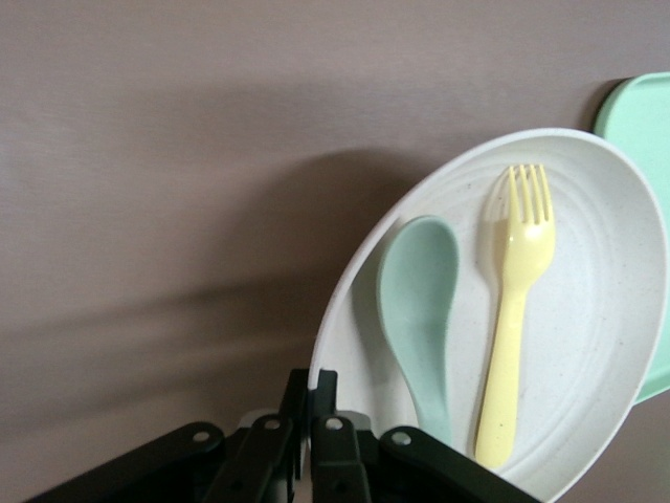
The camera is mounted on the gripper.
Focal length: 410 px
(1) Is it more than 300 millimeters from the camera to the spot at pixel [302, 256]? (Y/N)
Solution: N
(2) Of the spot at pixel [243, 334] and the spot at pixel [21, 80], which has the smaller depth?
Solution: The spot at pixel [21, 80]
(3) What's the distance to the spot at pixel [180, 394] from the camera position?
Solution: About 203 millimeters
(4) How far does the spot at pixel [546, 212] sit from the spot at pixel [282, 309]?
Solution: About 137 millimeters
(5) The spot at pixel [282, 309] is how far from the camera?
Solution: About 212 millimeters
